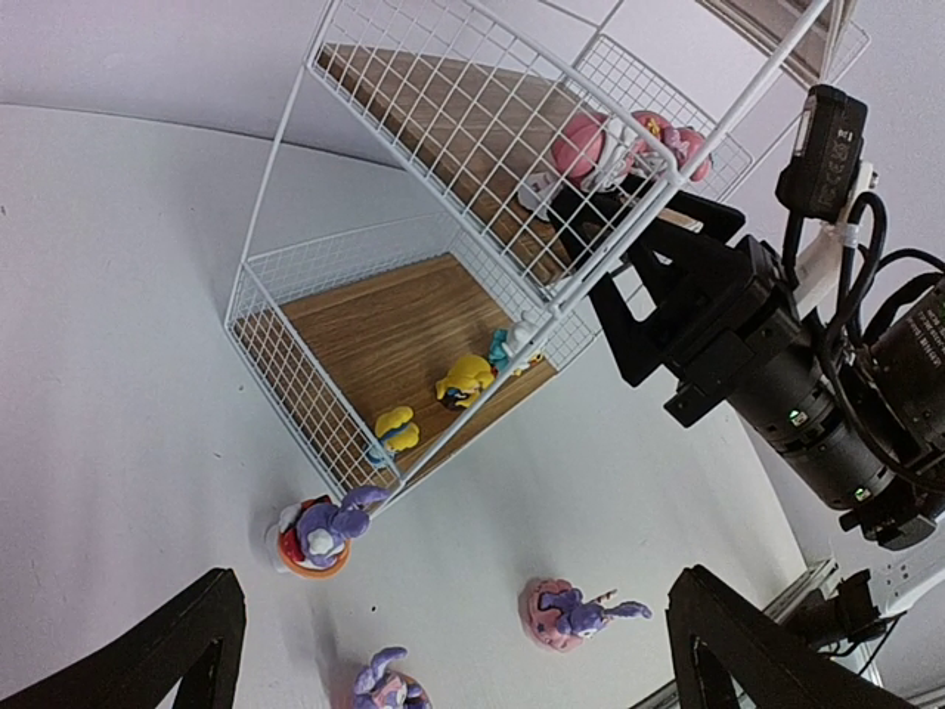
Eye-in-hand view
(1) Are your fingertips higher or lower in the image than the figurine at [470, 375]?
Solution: Lower.
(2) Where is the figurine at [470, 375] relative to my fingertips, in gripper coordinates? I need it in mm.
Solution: Right by 9 millimetres, down by 111 millimetres and forward by 304 millimetres.
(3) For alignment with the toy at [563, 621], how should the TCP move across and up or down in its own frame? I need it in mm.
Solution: Right by 80 millimetres and down by 248 millimetres.
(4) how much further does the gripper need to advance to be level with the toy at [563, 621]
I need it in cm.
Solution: 15.8 centimetres.
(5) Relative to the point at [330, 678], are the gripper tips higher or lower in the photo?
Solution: Higher.
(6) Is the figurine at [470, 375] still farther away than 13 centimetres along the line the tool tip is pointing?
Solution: Yes.
